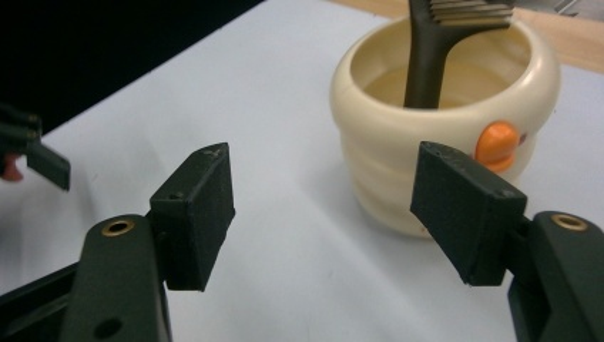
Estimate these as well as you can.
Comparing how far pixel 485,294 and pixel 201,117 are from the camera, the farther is pixel 201,117.
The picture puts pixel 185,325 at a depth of 20.3 cm.
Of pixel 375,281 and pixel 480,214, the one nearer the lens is pixel 480,214.
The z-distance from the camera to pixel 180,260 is 7.5 cm.
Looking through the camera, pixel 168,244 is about 7.4 cm away.
